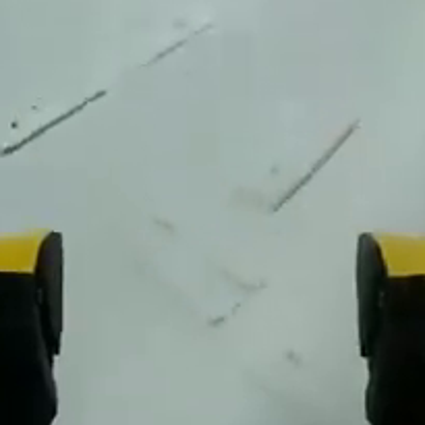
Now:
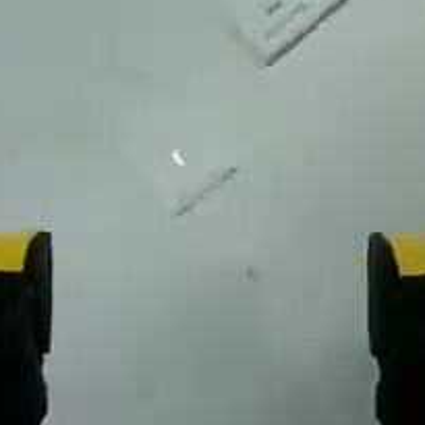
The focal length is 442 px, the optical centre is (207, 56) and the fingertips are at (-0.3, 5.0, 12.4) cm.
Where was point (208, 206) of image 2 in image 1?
[237, 317]
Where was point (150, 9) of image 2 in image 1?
[175, 182]
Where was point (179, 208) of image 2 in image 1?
[210, 321]
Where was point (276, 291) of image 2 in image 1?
[303, 373]
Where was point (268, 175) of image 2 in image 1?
[287, 288]
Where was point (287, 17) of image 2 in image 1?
[285, 174]
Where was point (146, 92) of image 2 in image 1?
[176, 240]
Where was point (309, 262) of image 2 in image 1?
[329, 342]
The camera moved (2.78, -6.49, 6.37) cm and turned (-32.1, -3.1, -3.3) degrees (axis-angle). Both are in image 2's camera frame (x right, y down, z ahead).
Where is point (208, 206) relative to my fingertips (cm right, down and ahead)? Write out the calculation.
In image 1: (237, 317)
Lens distortion: too large to triangulate
Estimated depth ~ 21.3 cm
Right of the camera ~ 0.1 cm
Down from the camera ~ 7.5 cm
From the fingertips = (right, down, depth) - fingertips = (0.1, 7.5, 21.3) - (-0.3, 5.0, 12.4) = (0.4, 2.5, 8.9) cm
Between the fingers? no
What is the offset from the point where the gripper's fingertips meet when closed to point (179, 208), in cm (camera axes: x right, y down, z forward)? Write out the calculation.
In image 1: (210, 321)
Lens distortion: too large to triangulate
Estimated depth ~ 21.6 cm
Right of the camera ~ -1.4 cm
Down from the camera ~ 7.8 cm
From the fingertips = (right, down, depth) - fingertips = (-1.4, 7.8, 21.6) - (-0.3, 5.0, 12.4) = (-1.1, 2.8, 9.2) cm
Between the fingers? no
